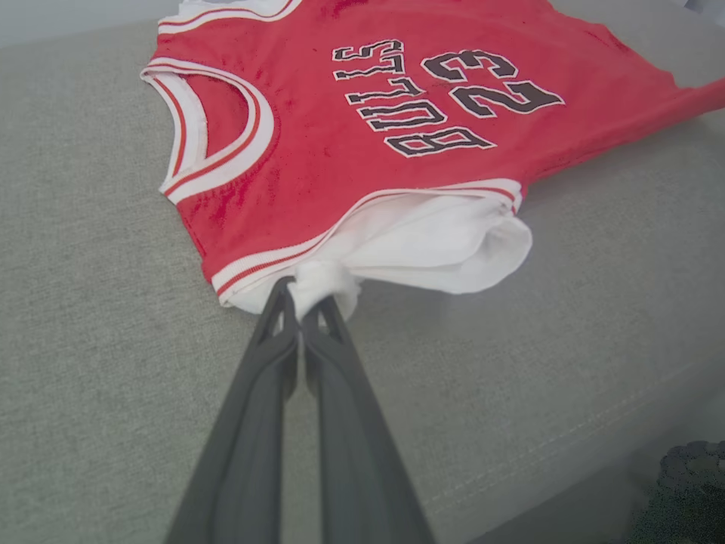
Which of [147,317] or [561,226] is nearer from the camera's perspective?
[147,317]

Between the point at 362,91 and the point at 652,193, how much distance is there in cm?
22.5

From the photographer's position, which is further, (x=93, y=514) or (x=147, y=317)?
(x=147, y=317)

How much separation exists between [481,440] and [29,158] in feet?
1.072

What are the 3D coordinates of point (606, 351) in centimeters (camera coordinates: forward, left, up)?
(22.3, -13.6, -4.5)

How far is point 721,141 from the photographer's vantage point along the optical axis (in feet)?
1.086

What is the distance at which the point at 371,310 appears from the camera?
0.204 meters

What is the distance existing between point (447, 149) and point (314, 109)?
101 millimetres

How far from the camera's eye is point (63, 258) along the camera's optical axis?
7.35 inches

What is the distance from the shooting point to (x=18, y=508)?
0.446ft

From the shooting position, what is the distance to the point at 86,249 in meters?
0.191

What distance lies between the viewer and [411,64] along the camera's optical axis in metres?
0.320

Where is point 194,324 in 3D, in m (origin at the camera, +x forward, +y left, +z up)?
(0.183, 0.086, -0.027)

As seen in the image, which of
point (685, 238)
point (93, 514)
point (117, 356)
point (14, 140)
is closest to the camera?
point (93, 514)

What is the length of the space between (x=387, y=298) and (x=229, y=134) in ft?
0.516

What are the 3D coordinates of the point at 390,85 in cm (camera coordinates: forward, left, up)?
(29.8, -2.3, 15.1)

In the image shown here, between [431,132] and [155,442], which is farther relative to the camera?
[431,132]

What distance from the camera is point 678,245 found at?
0.268 meters

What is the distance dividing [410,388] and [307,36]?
1.037 feet

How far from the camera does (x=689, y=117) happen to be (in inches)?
12.32

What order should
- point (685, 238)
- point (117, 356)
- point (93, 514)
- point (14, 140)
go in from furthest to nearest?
point (685, 238) > point (14, 140) > point (117, 356) > point (93, 514)

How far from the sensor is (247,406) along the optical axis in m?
0.063

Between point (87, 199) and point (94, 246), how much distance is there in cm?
3.9
